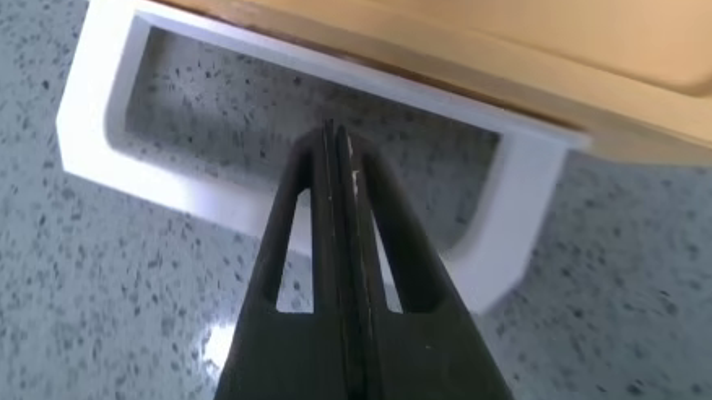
Which would the camera see as farther away: the spot at pixel (x=234, y=134) or the spot at pixel (x=561, y=117)? Answer: the spot at pixel (x=234, y=134)
Which would the camera see as farther away: the spot at pixel (x=685, y=135) or the handle at (x=142, y=173)? Answer: the handle at (x=142, y=173)
Which would the camera see as farther away: the spot at pixel (x=441, y=374) or the spot at pixel (x=80, y=122)? Answer: the spot at pixel (x=80, y=122)
Which would the camera see as farther away: the spot at pixel (x=571, y=72) or the spot at pixel (x=99, y=101)? Answer: the spot at pixel (x=99, y=101)
Measure the straight-line distance from the spot at pixel (x=571, y=72) to the handle at (x=142, y=173). Answer: 118 millimetres
What is the distance between the spot at pixel (x=561, y=117) and the spot at pixel (x=441, y=374), measured point to point? Answer: 86 millimetres
